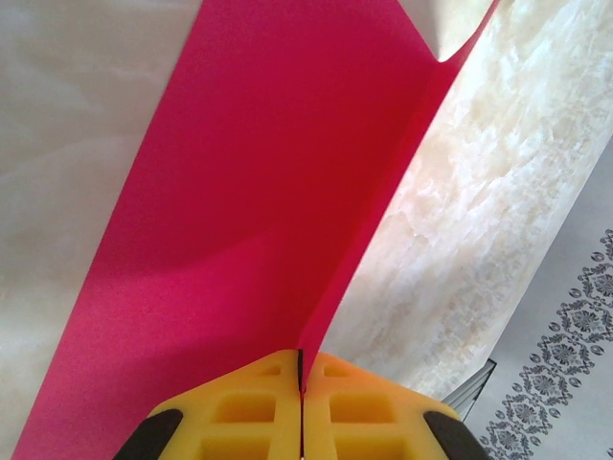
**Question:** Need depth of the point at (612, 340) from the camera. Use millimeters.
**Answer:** Roughly 503 mm.

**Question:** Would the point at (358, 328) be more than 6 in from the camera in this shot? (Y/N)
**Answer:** Y

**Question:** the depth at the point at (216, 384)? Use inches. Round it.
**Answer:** The point at (216, 384) sits about 3 in away.

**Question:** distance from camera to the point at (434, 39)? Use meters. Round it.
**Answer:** Maybe 0.14 m.

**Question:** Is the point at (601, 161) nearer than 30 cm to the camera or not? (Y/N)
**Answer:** N

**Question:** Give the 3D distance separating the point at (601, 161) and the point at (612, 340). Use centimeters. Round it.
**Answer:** Close to 24 cm.

